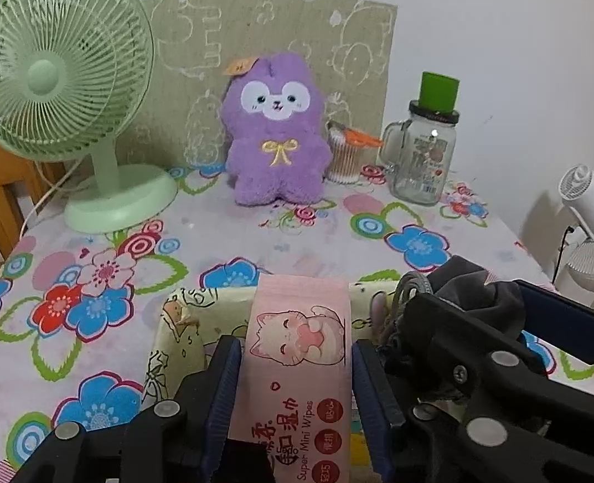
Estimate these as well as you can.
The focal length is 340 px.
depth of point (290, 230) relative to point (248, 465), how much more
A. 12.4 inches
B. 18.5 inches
A. 12.4 inches
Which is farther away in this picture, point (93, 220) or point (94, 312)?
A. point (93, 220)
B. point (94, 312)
A. point (93, 220)
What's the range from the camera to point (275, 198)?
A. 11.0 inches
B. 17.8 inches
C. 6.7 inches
B. 17.8 inches
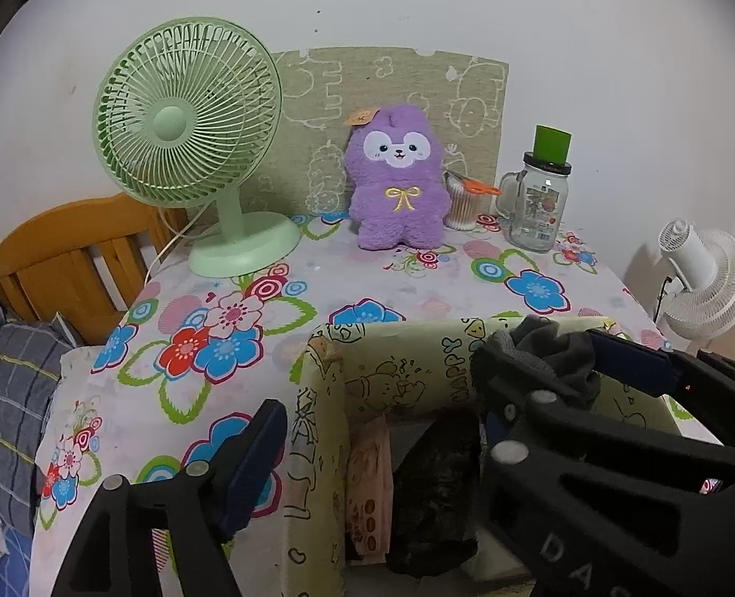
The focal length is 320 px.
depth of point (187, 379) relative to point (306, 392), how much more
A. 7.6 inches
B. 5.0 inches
B. 5.0 inches
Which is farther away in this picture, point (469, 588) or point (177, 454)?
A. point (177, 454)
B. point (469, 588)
A. point (177, 454)
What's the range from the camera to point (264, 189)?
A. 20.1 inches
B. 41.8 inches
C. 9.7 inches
A. 20.1 inches
